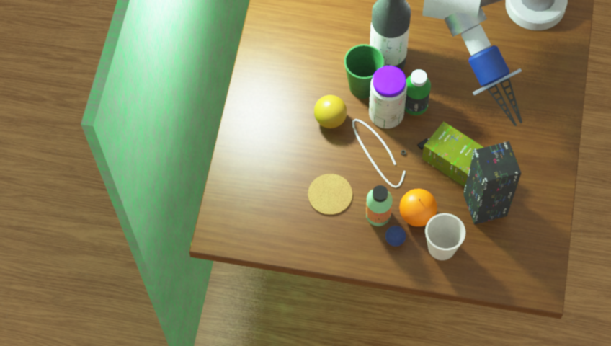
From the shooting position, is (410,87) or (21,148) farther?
(21,148)

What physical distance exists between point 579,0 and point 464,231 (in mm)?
639

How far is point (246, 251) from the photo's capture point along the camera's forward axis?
7.788 ft

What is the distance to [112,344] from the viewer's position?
10.560ft

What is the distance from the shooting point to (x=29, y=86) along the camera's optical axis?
11.674 feet

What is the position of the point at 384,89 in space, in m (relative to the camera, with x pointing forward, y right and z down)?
(2.361, 0.153, -0.162)

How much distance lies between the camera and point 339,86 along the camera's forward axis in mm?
2527

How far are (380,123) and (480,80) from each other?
0.752ft

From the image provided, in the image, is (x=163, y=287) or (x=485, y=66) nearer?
(x=485, y=66)

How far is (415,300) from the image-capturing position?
128.18 inches

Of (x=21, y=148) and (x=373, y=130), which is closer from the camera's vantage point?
(x=373, y=130)

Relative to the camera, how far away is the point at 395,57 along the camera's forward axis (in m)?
2.471

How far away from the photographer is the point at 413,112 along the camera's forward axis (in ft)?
8.149

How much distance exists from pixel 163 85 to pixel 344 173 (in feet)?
1.310

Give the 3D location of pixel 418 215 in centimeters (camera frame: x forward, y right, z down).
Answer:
(233.8, 21.7, 8.2)

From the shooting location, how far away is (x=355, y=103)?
2510mm

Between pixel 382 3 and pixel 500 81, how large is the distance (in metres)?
0.273
